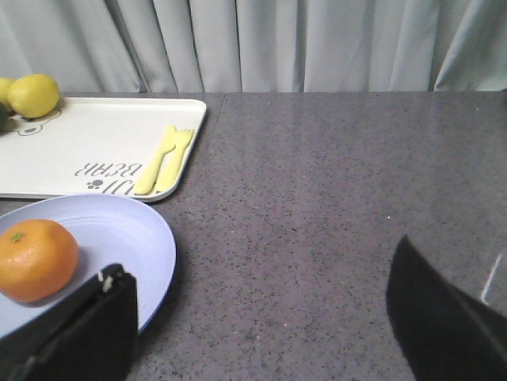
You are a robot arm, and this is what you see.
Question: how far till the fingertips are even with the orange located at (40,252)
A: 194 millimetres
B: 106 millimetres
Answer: A

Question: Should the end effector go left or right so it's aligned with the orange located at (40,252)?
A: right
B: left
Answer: B

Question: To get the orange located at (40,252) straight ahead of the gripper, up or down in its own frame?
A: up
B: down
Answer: B

